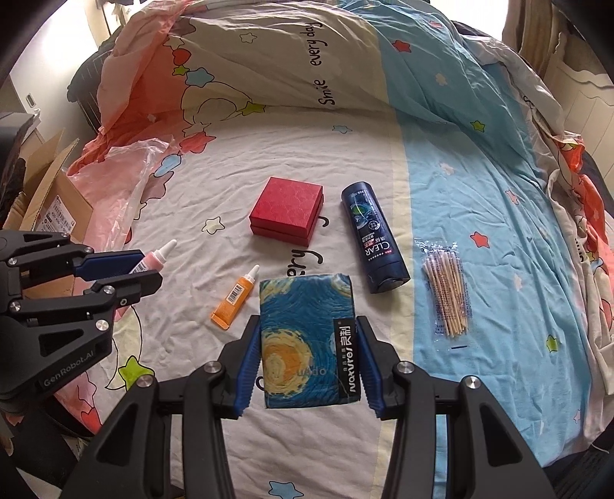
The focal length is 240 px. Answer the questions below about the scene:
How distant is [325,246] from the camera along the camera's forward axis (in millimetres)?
269

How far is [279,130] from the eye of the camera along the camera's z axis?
0.383 metres

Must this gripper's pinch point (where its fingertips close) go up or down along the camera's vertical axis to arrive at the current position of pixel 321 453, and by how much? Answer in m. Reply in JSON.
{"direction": "down", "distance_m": 0.149}

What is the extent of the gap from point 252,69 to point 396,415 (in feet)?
1.742

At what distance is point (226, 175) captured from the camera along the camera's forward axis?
13.06 inches

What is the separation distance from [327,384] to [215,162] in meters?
0.377

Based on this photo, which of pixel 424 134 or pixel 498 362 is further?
pixel 424 134

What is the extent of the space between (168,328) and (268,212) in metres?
0.178

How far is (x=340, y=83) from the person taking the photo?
34.6cm

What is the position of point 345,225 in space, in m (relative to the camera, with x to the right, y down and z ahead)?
(0.046, -0.046, 0.282)

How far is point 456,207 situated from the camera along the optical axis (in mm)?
295

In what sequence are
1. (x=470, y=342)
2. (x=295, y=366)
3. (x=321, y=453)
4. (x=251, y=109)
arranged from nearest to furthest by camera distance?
(x=295, y=366)
(x=321, y=453)
(x=470, y=342)
(x=251, y=109)

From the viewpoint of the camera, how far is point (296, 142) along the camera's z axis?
1.186 ft

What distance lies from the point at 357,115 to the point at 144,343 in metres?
0.526

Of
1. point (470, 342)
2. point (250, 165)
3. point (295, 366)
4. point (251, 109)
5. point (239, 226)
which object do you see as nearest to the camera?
point (295, 366)

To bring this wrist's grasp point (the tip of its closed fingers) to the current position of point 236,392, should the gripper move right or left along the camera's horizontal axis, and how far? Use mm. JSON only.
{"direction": "left", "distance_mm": 25}

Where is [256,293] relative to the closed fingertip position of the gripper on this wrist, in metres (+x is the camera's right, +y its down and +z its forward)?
(-0.056, -0.003, 0.116)

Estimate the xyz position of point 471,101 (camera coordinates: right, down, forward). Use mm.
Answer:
(325, -320, 296)

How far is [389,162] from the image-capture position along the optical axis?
336mm

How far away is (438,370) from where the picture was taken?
0.198 m

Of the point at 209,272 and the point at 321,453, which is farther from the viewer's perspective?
the point at 209,272

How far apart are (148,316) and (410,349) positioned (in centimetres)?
30.3

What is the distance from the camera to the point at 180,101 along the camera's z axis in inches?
15.98

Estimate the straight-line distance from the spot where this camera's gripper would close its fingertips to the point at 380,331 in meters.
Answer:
0.123

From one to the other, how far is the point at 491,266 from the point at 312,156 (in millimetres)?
311

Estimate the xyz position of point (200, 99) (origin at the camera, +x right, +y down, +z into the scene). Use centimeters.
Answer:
(-25.2, -38.5, 41.3)

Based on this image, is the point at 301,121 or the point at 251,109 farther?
the point at 251,109
